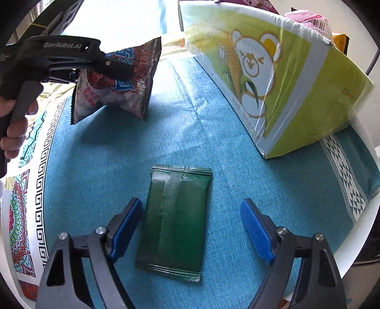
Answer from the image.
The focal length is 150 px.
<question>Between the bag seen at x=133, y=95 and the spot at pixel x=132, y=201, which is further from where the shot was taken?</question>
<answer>the bag seen at x=133, y=95</answer>
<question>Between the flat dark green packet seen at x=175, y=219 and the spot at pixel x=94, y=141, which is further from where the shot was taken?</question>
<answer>the spot at pixel x=94, y=141</answer>
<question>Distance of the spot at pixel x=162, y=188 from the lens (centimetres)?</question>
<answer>~11.9 centimetres</answer>
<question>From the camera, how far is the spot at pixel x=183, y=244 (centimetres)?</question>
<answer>~9.9 centimetres</answer>
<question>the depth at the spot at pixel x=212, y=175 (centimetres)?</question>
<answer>~12.7 centimetres</answer>
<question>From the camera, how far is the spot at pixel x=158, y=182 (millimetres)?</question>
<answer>~122 millimetres</answer>
